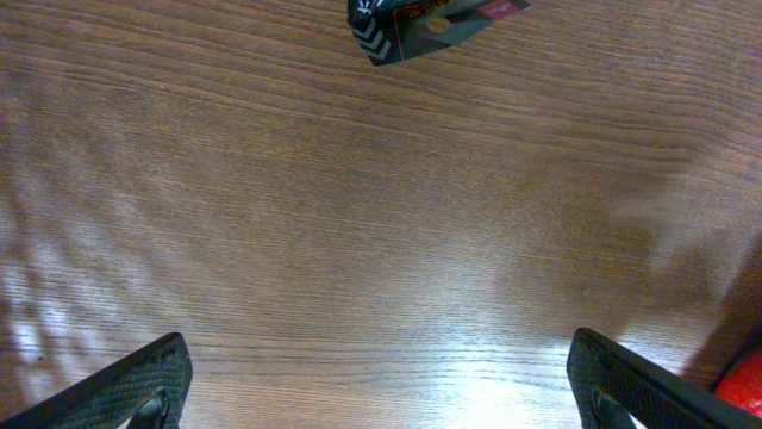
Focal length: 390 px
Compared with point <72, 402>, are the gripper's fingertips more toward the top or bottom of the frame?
top
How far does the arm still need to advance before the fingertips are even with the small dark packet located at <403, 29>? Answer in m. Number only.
0.121
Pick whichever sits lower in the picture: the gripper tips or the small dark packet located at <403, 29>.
the gripper tips
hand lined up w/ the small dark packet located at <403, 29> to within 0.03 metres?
nope
